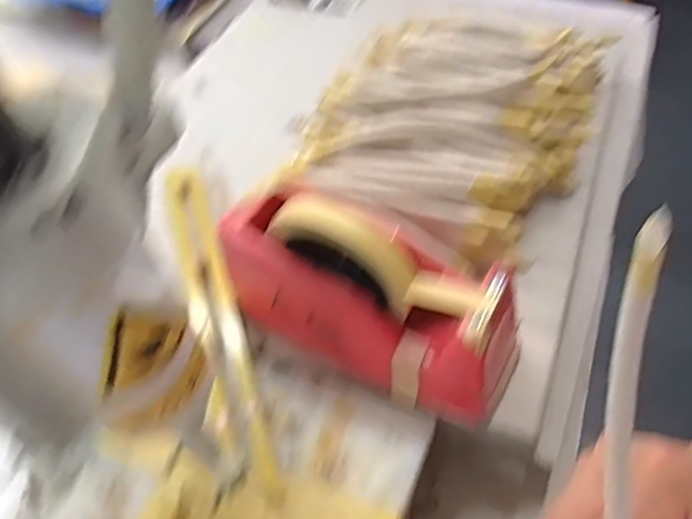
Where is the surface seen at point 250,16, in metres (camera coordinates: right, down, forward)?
(-0.114, -0.296, 0.737)

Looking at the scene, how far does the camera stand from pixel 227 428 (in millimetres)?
410

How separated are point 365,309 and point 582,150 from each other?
0.824ft

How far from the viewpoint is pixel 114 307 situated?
0.204 m

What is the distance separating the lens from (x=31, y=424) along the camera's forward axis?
0.232 metres

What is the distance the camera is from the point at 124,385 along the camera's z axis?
0.239 meters

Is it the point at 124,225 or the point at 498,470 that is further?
the point at 498,470

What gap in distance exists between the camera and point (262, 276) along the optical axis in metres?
0.399

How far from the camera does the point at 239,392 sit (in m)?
0.422

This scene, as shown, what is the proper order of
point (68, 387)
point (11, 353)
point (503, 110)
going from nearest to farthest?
1. point (11, 353)
2. point (68, 387)
3. point (503, 110)

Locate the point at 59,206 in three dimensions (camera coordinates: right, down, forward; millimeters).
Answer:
(-79, -15, 177)

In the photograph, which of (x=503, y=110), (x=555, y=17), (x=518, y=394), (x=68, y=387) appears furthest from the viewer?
(x=555, y=17)

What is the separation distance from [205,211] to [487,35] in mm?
299

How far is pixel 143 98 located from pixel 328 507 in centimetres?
25.3

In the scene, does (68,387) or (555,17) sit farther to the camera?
(555,17)

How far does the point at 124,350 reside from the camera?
22.6 cm

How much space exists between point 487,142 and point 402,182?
0.075 meters

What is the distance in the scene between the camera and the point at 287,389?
1.388 ft

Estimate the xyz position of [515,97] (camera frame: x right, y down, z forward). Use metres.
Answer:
(0.135, -0.129, 0.466)

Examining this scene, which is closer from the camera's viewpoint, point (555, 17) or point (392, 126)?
point (392, 126)

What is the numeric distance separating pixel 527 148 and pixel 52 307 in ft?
1.197

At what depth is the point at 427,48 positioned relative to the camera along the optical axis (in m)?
0.544

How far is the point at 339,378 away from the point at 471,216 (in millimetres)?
152
